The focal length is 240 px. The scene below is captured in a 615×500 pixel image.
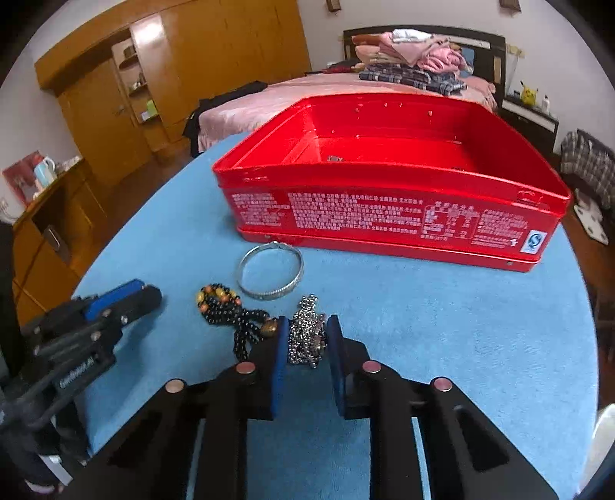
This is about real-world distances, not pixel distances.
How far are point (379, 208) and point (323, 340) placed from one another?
0.257 ft

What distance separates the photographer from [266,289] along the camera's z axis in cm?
15.6

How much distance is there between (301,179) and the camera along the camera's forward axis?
12.8cm

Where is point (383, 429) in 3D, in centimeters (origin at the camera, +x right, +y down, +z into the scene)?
(2.0, 4.3, 4.7)

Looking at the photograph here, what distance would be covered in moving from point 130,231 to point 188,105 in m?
2.982

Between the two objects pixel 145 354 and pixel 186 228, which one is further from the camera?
pixel 186 228

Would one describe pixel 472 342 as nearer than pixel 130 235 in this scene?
Yes

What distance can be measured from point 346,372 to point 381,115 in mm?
314

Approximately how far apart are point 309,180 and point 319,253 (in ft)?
0.186

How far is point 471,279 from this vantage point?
12.8 centimetres

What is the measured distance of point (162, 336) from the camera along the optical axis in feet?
0.472

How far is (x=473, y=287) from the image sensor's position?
124 mm

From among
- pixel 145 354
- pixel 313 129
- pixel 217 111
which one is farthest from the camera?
pixel 217 111

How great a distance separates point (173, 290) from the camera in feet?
0.563

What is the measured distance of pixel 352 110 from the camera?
0.885ft

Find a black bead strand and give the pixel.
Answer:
(235, 315)

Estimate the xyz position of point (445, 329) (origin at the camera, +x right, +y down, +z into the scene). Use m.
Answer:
(0.078, 0.037, 0.113)

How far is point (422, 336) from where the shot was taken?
0.114 meters

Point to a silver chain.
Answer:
[306, 339]
